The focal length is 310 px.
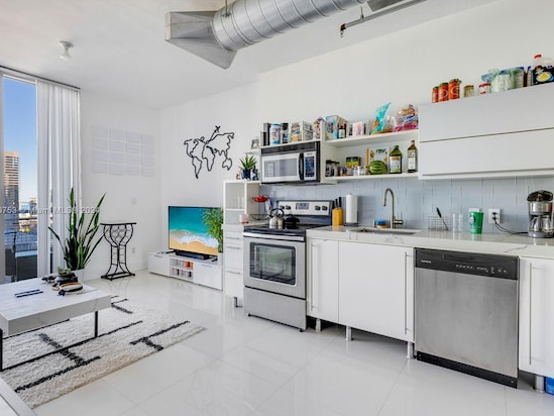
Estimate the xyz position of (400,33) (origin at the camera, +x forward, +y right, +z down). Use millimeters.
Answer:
(2937, 1192, -1677)

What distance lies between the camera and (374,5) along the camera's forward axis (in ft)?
7.54

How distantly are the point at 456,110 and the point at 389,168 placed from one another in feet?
2.45

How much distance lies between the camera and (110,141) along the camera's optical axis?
511cm

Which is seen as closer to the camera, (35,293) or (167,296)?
(35,293)

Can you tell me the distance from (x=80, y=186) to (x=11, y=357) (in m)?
2.81

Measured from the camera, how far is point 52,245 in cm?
446

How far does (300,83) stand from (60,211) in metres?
3.73

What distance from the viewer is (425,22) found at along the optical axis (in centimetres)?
279

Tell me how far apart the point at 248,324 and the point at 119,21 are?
10.1 ft

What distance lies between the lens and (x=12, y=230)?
13.6ft

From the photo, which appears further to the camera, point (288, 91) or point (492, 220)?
point (288, 91)

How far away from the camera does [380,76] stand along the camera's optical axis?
3057mm

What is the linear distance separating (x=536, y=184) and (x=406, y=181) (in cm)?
99

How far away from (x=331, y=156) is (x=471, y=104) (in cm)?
135

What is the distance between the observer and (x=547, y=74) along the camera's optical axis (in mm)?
2035

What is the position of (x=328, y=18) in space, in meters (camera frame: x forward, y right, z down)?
(2.73, 0.46, -1.67)

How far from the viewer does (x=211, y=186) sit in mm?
4952

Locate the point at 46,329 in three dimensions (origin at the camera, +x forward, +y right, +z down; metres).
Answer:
(2.97, -2.12, 1.12)

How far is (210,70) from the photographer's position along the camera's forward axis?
3.96m

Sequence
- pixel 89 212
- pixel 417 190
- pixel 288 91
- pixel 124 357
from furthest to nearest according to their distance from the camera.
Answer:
pixel 89 212, pixel 288 91, pixel 417 190, pixel 124 357

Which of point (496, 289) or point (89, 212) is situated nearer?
point (496, 289)

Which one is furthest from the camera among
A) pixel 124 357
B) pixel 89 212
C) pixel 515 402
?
pixel 89 212
